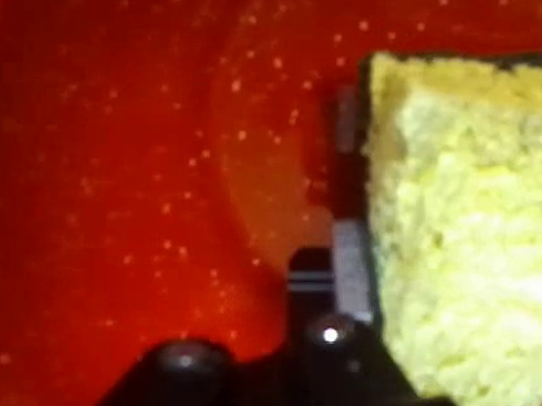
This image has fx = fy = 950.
(1) Depth reading at the red bowl at (x=92, y=98) (mm)? Roughly is fine. Digits only.
Solution: 143
(2) Give the depth of the spot at (x=132, y=404) relative to the camera. Report lengths in mm. Roughly is fine. Digits only.
Solution: 112
(3) I'd like to know the distance between the spot at (x=476, y=109) and the spot at (x=132, y=404). Report lengths in mm. Roughly is fine. Digits only.
Solution: 67
(4) How far from the camera would you say the sponge at (x=527, y=190) is (mm)? Roughly is fine. Digits only.
Solution: 148
(5) Quick check: how far is the sponge at (x=527, y=190) from the red bowl at (x=92, y=98) (mm)? Roughly is fine. Digits only.
Solution: 69
(6) What's the 3D distance the spot at (x=56, y=66) to the spot at (x=382, y=234) (mm)? Roughly is fine. Digits only.
Solution: 58
